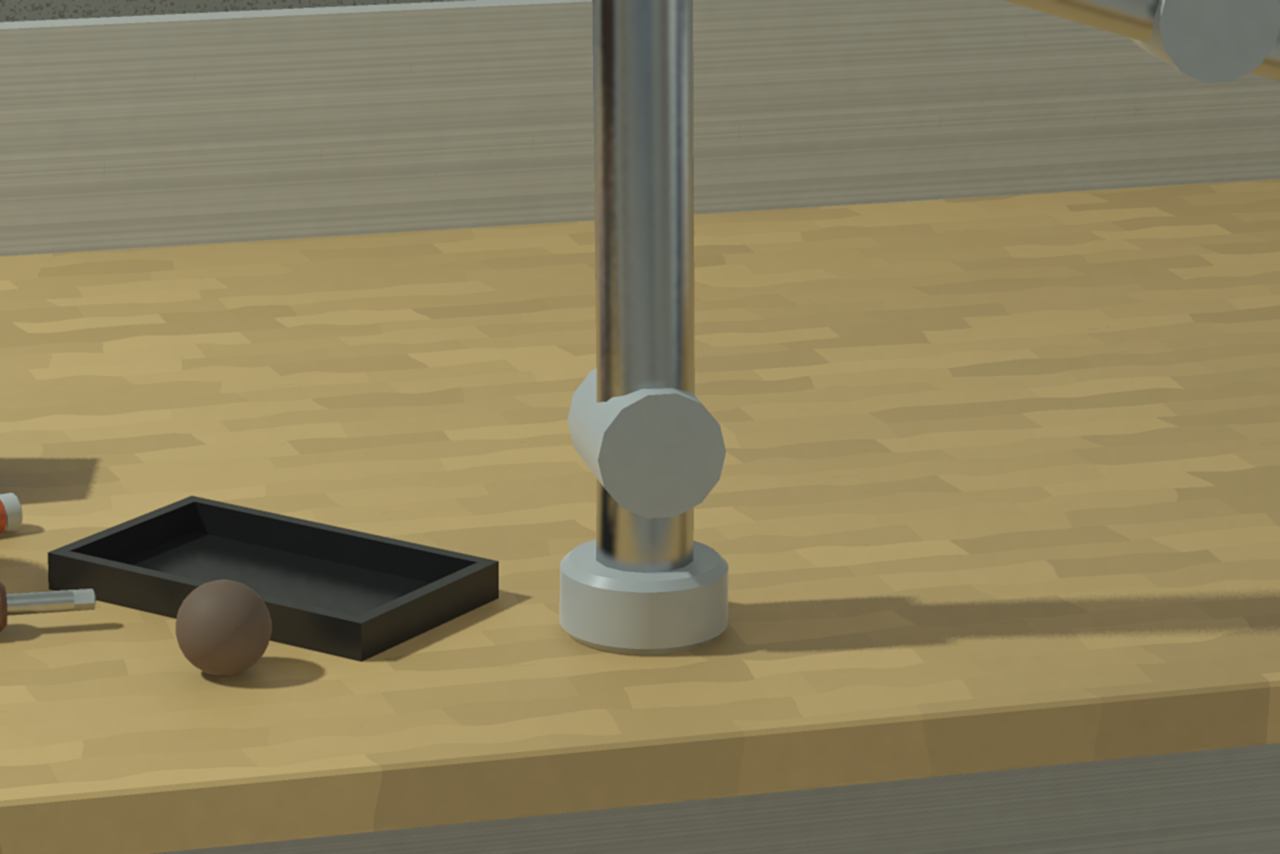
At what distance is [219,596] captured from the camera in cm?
203.3

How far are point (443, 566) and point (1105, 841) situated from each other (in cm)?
104.7

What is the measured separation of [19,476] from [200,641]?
1.114 ft

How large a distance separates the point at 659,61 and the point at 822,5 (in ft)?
2.858

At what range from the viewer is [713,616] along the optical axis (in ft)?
6.868

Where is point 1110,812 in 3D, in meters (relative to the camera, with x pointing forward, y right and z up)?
(3.099, 0.318, -0.260)

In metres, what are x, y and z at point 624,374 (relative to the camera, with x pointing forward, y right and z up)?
(2.063, -0.007, 0.024)

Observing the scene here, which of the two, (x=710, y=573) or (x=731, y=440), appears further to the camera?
(x=731, y=440)

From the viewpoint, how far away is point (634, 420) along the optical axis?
2.055 m

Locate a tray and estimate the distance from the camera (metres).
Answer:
[288,570], 2.187 metres

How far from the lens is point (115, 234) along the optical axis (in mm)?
2788

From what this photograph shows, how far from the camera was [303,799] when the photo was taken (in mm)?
1938

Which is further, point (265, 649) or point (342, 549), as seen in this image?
point (342, 549)

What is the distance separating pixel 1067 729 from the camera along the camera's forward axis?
6.674ft

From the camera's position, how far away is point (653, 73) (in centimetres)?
202.2

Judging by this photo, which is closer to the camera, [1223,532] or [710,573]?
[710,573]

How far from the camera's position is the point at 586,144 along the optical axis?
286.0cm

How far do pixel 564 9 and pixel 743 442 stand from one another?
19.97 inches
